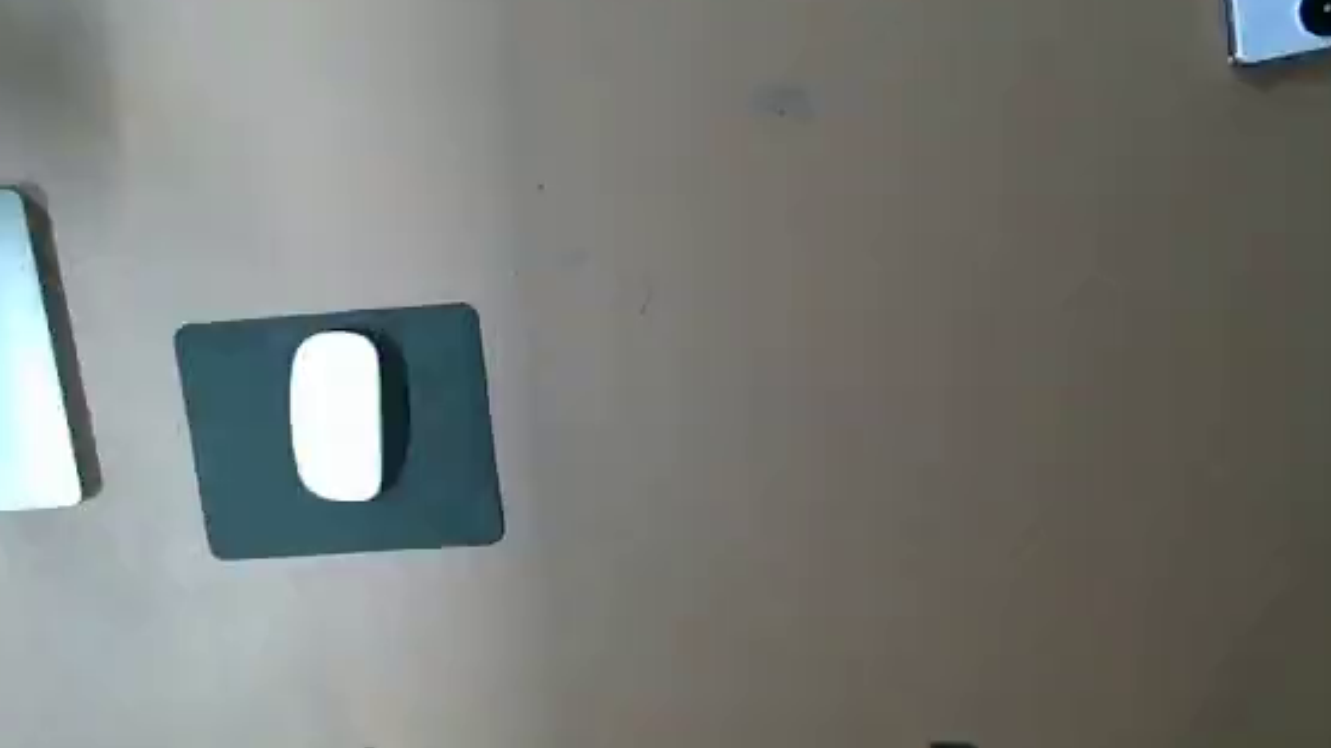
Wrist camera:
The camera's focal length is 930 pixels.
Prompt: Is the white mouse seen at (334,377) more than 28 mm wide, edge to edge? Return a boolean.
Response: True

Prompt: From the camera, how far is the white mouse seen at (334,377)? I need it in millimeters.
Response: 598 mm.

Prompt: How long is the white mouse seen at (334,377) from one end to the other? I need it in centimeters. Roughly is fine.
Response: 11 cm.

